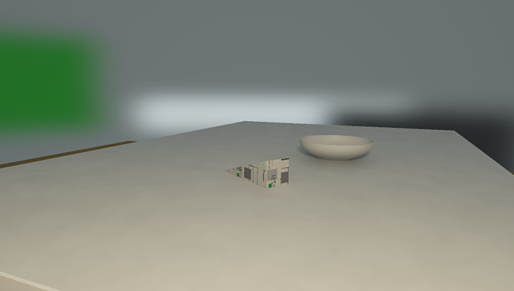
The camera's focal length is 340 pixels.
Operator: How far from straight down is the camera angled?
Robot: 81 degrees
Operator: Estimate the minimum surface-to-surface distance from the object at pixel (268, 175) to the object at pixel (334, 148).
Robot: 6 inches
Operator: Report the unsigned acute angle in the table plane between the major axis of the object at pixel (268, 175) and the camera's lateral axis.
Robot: 56 degrees
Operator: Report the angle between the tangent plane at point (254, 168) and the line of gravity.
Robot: 0 degrees
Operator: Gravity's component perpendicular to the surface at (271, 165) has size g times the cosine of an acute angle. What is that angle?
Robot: 90 degrees
